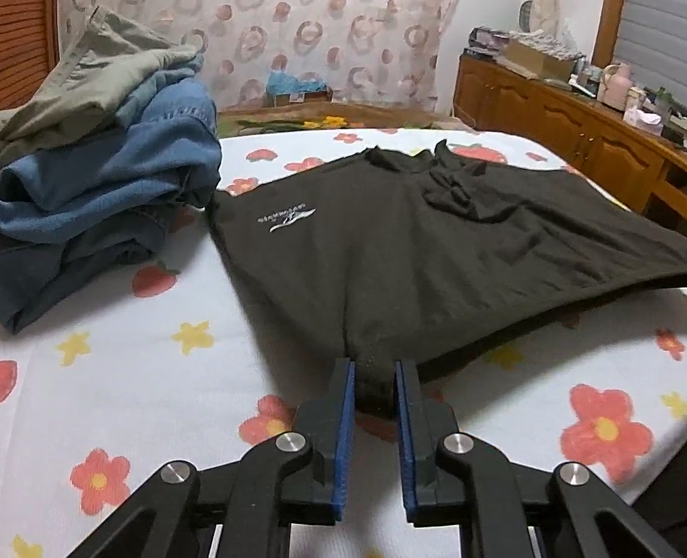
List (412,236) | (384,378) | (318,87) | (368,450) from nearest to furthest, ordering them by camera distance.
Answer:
(384,378) < (368,450) < (412,236) < (318,87)

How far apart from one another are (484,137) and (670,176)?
106.3 cm

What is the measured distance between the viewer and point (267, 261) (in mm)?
245

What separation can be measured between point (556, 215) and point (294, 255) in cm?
22.9

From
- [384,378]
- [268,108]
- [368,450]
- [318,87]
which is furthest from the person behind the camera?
[318,87]

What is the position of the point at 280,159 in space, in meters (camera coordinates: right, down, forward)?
(-0.065, -0.121, 0.367)

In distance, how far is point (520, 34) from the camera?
156.1 centimetres

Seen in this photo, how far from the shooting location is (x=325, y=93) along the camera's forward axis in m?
1.80

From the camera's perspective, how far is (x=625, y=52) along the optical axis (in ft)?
4.11

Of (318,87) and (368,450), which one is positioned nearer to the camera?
(368,450)

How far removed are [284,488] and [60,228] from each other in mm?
205

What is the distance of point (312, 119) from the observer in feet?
4.18

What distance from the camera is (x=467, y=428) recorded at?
0.17m

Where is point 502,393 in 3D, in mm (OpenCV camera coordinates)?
(84, 61, 182)

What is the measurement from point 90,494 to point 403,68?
7.361 ft

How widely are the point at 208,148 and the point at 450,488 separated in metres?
0.25

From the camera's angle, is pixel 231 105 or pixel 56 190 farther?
pixel 231 105

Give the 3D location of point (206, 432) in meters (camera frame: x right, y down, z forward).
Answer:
(-0.066, 0.072, 0.160)

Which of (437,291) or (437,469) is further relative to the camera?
(437,291)

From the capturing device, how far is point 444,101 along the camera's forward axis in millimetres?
2091

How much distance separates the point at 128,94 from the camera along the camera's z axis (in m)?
0.20

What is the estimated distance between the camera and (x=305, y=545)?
4.88 inches

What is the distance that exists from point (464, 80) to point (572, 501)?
93.70 inches
